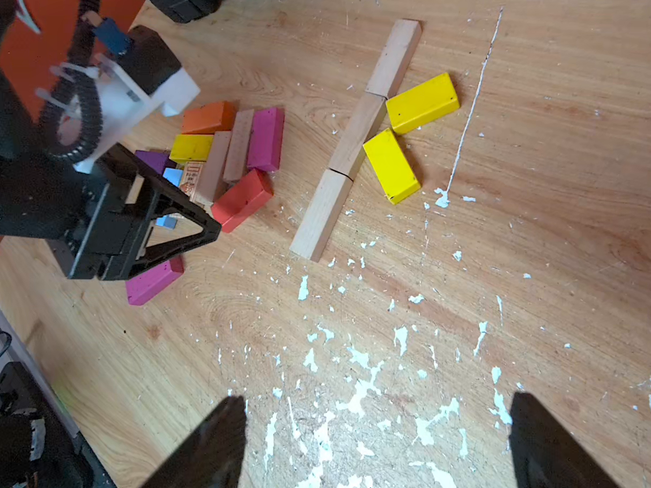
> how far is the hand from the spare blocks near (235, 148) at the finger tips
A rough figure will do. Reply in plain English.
Estimated at 13 inches.
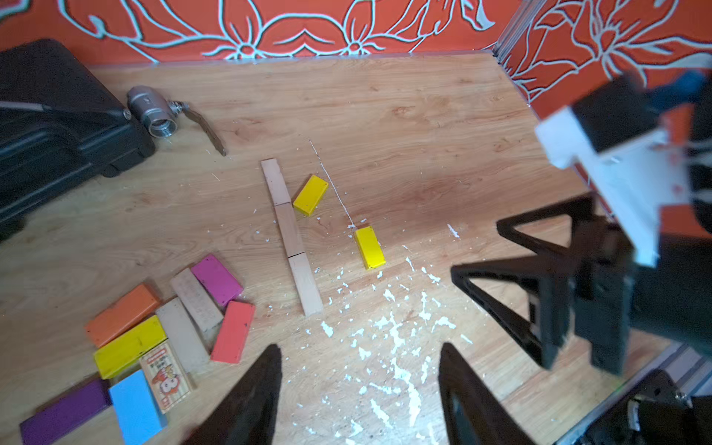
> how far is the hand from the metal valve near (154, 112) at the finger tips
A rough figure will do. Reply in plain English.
Estimated at 17 inches.
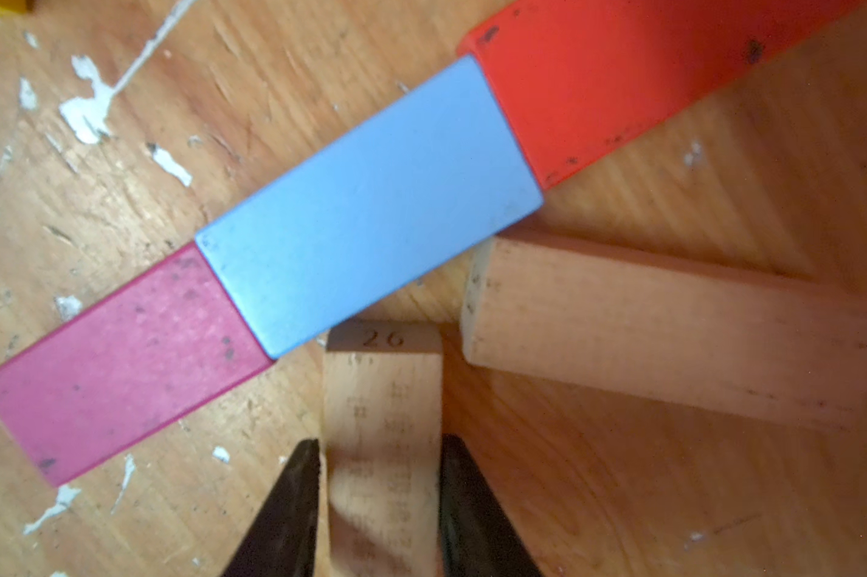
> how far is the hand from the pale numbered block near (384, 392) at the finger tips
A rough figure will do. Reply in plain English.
Estimated at 1 inch.
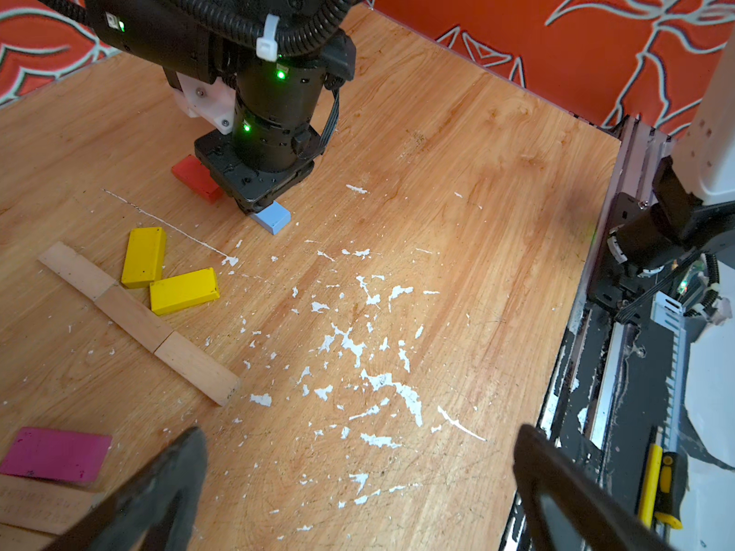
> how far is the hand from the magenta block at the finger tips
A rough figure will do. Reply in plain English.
Estimated at 11 inches.
